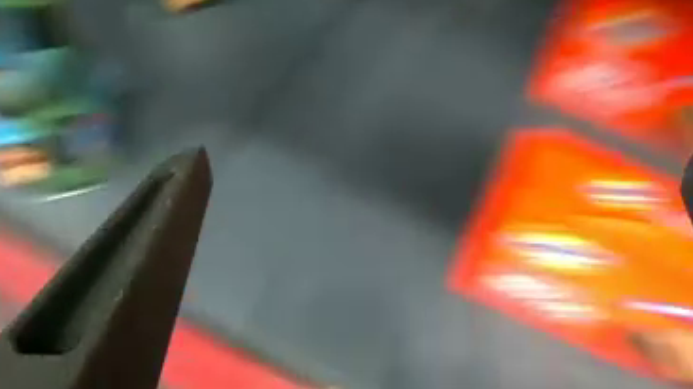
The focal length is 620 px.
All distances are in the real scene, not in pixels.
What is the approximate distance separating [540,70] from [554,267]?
194 mm

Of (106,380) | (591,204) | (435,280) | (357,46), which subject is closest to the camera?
(106,380)

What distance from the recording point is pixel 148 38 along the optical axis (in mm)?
439

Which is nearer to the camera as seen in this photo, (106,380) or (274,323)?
(106,380)

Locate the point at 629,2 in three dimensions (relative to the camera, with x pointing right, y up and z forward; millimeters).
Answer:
(181, 123, 379)

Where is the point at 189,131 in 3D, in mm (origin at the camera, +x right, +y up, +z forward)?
(-97, 40, 398)

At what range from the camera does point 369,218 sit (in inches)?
14.51

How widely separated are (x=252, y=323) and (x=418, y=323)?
0.087 m

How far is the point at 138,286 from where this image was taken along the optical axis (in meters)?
0.094

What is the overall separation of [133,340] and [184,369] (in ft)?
0.862

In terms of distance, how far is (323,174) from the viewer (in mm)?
384

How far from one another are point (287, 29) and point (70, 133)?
0.577 feet

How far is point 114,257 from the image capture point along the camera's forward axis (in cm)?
9.8

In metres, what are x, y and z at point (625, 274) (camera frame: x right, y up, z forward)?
(0.130, -0.038, 0.278)

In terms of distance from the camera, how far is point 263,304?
0.335 metres

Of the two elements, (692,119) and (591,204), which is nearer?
(591,204)

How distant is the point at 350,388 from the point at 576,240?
0.435ft

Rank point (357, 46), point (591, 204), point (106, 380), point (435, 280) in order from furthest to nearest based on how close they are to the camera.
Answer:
point (357, 46) > point (435, 280) > point (591, 204) > point (106, 380)

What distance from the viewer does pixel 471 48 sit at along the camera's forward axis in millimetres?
449

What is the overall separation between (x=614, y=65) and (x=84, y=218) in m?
0.344

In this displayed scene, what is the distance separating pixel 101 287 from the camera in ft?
0.302

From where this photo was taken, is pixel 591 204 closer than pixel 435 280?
Yes

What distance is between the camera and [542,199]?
274mm
